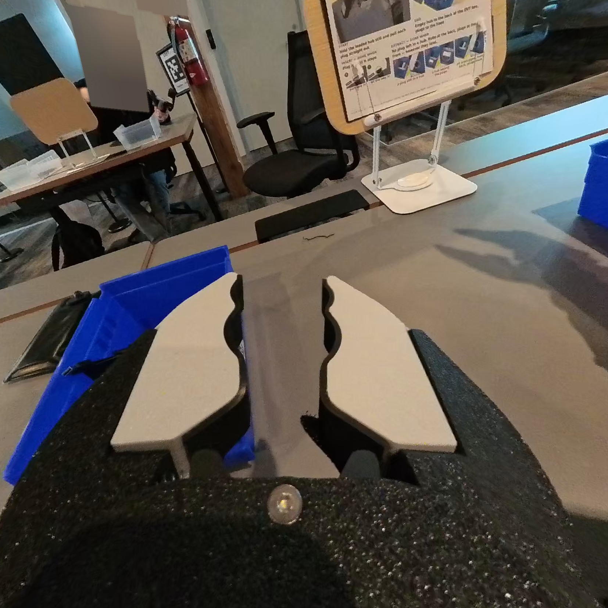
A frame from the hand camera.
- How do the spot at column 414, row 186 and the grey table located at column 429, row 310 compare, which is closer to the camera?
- The grey table located at column 429, row 310
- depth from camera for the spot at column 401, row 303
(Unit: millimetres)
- 428 millimetres
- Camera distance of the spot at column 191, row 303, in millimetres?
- 102 millimetres
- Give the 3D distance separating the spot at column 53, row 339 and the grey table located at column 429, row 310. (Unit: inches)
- 24.9 inches
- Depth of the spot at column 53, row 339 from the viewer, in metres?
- 0.508 metres
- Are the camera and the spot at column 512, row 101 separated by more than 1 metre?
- Yes
